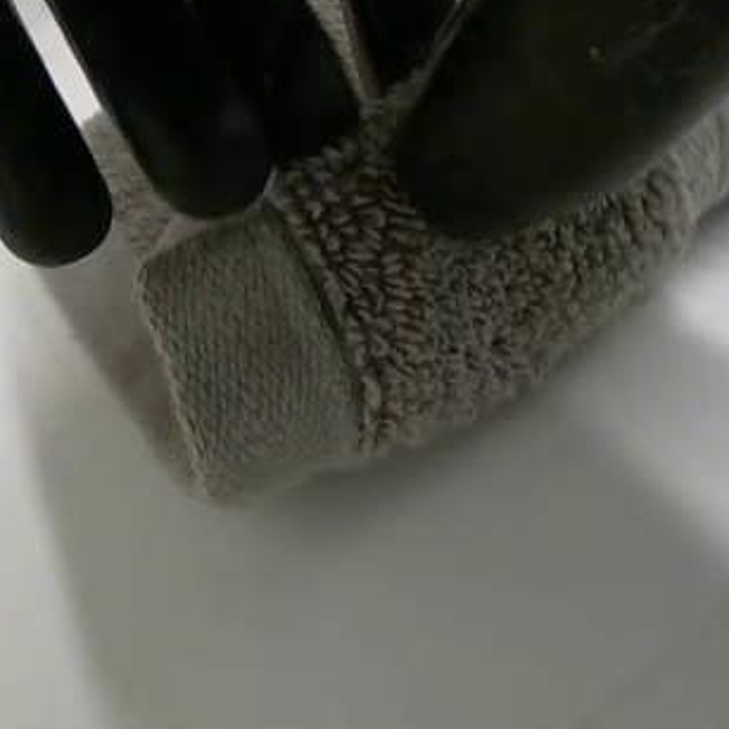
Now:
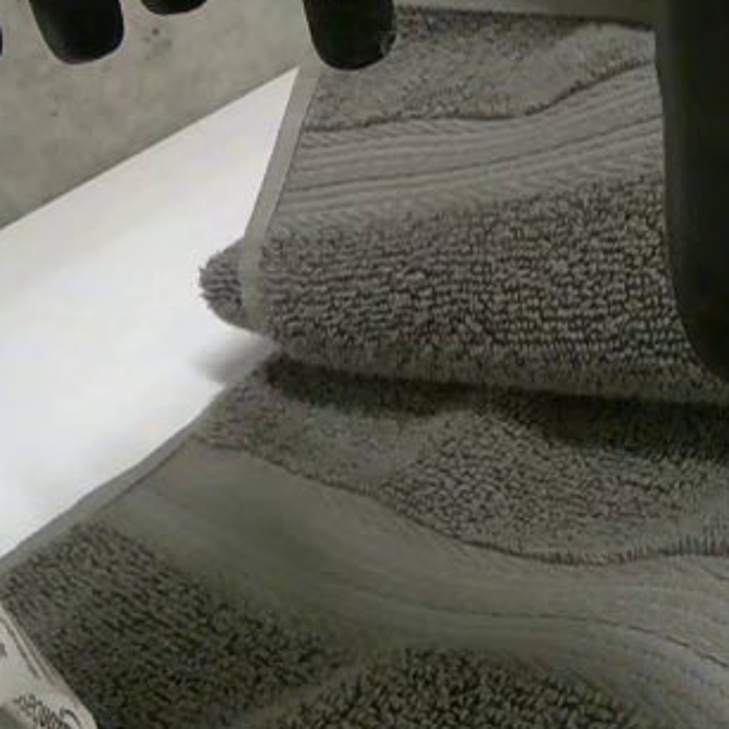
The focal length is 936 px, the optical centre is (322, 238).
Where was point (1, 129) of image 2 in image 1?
out of view
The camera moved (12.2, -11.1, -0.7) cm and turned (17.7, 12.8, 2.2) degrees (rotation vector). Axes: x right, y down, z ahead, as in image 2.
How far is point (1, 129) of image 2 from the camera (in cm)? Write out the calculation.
In image 1: out of view, so can't triangulate
Depth ≈ 66.0 cm
